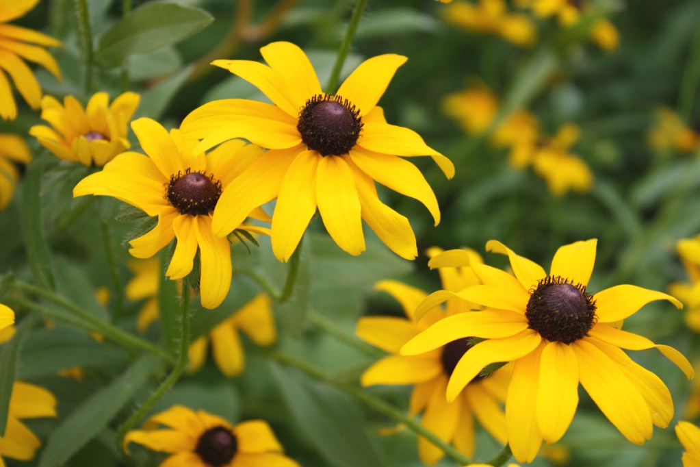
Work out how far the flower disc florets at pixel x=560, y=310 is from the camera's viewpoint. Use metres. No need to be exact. About 0.30 m.
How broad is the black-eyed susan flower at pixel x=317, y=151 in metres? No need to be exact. About 0.06 m.
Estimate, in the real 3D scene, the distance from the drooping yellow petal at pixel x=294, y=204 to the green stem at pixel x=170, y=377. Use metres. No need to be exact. About 0.06 m.
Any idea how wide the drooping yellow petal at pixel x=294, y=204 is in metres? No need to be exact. About 0.01 m.
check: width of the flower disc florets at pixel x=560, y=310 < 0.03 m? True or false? True.
